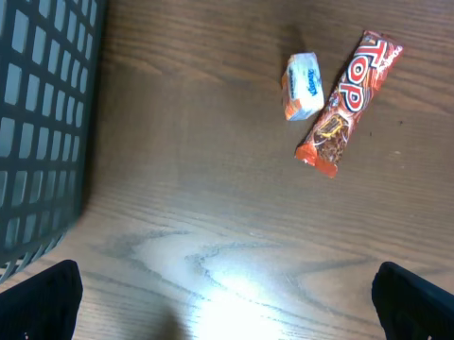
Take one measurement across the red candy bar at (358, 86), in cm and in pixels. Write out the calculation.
Physical span ≈ 16.7 cm
Edge pixels: (314, 165), (387, 36)
Span in pixels = √((387 − 314)² + (165 − 36)²) = 148 px
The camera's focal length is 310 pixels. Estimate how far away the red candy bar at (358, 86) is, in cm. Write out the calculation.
Depth = focal length × physical span ÷ span in pixels = 310 × 16.7 ÷ 148 = 35.0 cm
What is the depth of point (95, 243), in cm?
36.9
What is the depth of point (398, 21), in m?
0.360
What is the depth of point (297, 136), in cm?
36.2
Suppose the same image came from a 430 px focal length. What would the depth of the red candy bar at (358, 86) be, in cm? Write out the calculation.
Depth = focal length × physical span ÷ span in pixels = 430 × 16.7 ÷ 148 = 48.5 cm
